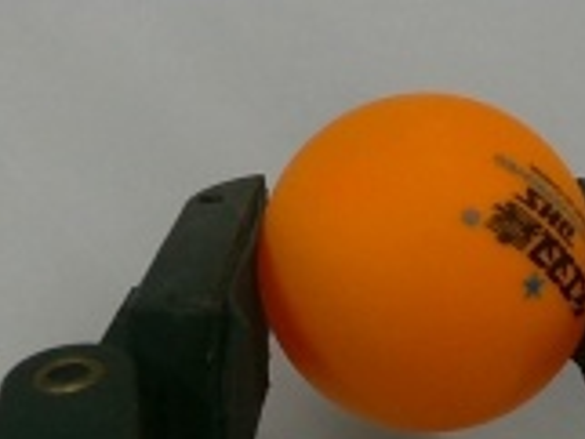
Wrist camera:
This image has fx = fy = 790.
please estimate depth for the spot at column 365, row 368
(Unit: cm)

about 7.0 centimeters

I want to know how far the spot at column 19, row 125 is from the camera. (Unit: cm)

about 16.3 centimeters

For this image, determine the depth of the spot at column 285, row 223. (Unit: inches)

about 2.9 inches

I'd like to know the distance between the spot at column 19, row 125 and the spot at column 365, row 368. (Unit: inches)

about 4.6 inches

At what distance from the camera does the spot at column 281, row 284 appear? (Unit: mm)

about 74 millimeters

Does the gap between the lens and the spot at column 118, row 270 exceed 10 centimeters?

yes

